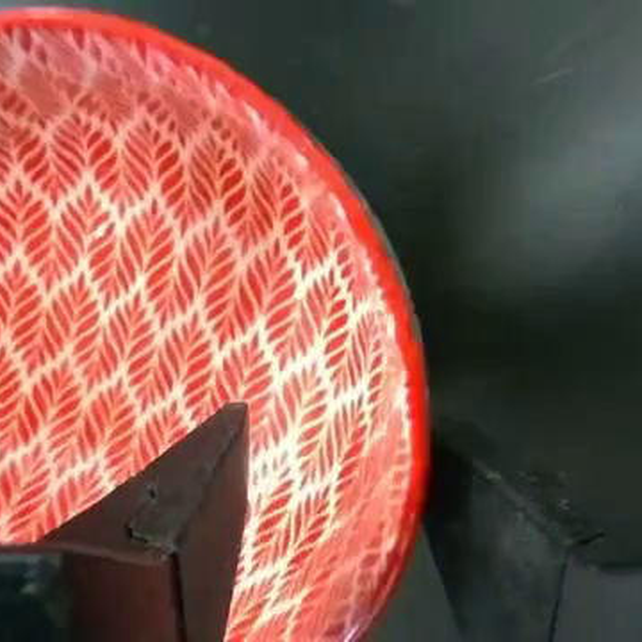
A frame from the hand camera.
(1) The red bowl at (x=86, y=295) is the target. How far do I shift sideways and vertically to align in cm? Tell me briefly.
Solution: Just 5.3 centimeters to the left and 1.8 centimeters up.
